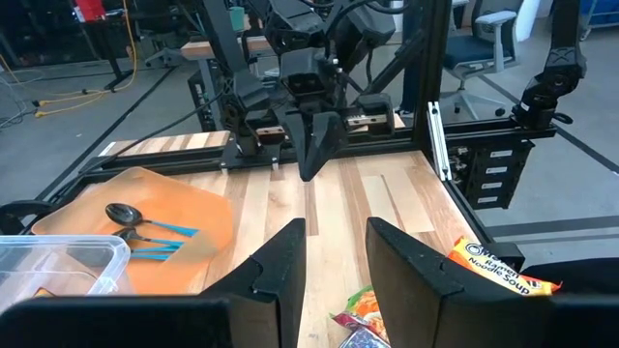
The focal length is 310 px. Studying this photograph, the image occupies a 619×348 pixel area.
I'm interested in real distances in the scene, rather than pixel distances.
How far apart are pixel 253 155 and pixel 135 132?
8.471 feet

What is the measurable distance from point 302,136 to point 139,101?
367.8 cm

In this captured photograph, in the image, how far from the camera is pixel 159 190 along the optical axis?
587mm

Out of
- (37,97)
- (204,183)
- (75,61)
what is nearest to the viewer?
(204,183)

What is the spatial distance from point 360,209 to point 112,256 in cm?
36.8

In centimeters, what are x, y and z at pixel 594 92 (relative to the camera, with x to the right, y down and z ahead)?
(265.2, -79.5, 290.4)

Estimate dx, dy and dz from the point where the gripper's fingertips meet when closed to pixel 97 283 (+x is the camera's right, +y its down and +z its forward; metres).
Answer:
(-0.195, 0.073, 0.158)

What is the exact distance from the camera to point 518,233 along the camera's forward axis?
1.602 m

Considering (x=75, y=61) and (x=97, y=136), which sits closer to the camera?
(x=97, y=136)

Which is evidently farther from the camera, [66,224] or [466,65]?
[466,65]

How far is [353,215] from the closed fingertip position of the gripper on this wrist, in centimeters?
43.1

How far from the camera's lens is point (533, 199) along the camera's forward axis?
1.796 m

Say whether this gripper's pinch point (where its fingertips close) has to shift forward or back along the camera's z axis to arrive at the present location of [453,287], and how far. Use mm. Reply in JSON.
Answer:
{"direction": "back", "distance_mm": 49}

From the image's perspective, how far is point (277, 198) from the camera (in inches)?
23.14

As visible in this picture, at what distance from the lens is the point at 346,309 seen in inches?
13.57

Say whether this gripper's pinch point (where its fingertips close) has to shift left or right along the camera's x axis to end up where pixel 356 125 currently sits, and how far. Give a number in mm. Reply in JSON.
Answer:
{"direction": "right", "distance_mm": 44}

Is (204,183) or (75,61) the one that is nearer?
(204,183)

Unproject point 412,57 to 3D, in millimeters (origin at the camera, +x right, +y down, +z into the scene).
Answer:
(183, -217, 566)

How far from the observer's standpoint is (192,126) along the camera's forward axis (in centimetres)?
274.3

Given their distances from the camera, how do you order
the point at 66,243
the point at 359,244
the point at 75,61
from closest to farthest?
1. the point at 66,243
2. the point at 359,244
3. the point at 75,61

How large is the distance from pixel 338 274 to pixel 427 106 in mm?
381

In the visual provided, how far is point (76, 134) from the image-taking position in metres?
2.903

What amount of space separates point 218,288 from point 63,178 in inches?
113.90

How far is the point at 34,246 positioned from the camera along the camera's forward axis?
326mm

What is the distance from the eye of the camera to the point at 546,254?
148.3cm

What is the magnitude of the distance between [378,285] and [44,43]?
578.8 centimetres

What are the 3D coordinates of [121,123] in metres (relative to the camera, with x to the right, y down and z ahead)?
(-1.835, -0.519, 2.998)
